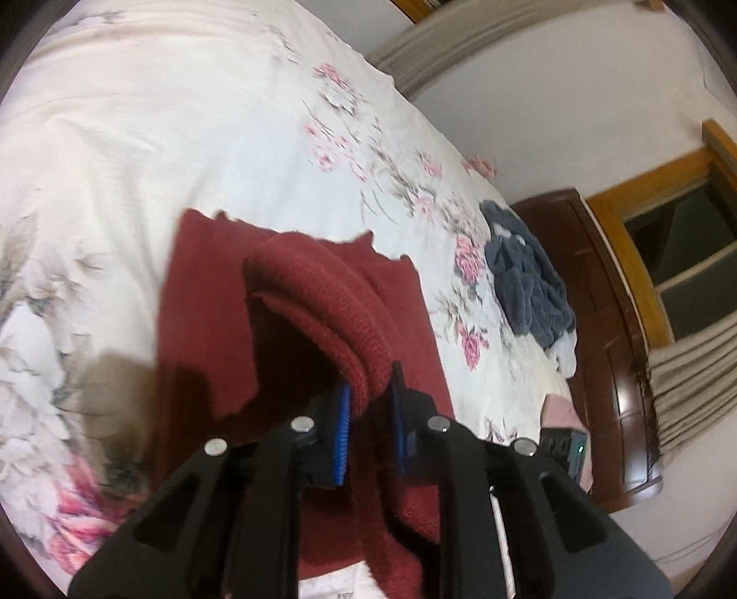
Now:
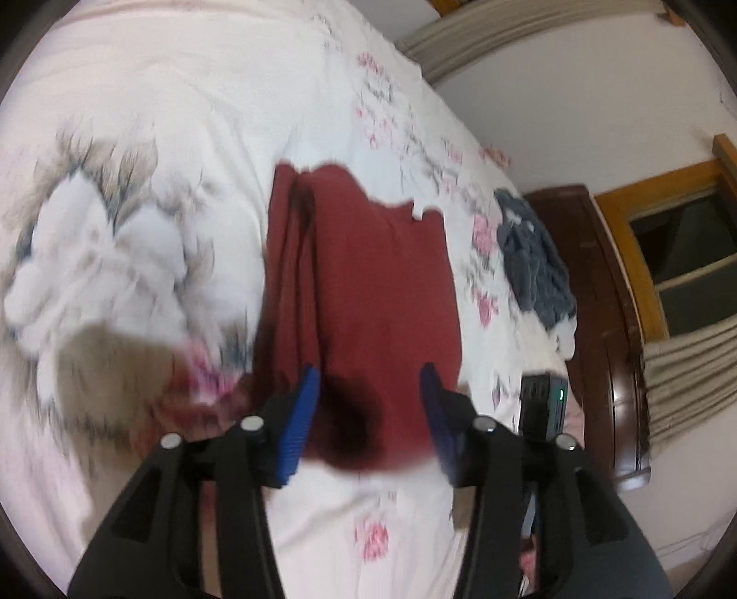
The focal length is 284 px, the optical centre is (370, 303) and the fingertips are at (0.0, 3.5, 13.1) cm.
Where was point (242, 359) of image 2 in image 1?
[132, 478]
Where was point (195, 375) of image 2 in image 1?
[82, 498]
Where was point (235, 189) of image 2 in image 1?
[115, 258]
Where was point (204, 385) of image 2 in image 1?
[93, 508]
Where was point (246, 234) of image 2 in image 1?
[127, 316]
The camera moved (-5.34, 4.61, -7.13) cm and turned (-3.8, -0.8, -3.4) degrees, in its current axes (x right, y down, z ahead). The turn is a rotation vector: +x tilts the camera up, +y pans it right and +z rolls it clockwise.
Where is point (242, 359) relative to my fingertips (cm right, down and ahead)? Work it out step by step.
Match in image 1: (132, 478)
Lens distortion: too large to triangulate
Depth: about 16.8 cm
Right of the camera: about -8.3 cm
Down from the camera: about 3.6 cm
From the fingertips = (right, down, depth) - fingertips = (-8.3, 3.6, 16.8) - (0.0, 3.5, 13.1) = (-8.3, 0.1, 3.7) cm
Between the fingers? no
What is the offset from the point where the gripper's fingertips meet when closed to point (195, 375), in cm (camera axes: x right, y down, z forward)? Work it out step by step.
Match in image 1: (82, 498)
Lens distortion: too large to triangulate
Depth: about 13.3 cm
Right of the camera: about -9.8 cm
Down from the camera: about 4.0 cm
From the fingertips = (right, down, depth) - fingertips = (-9.8, 4.0, 13.3) - (0.0, 3.5, 13.1) = (-9.8, 0.5, 0.2) cm
Between the fingers? no
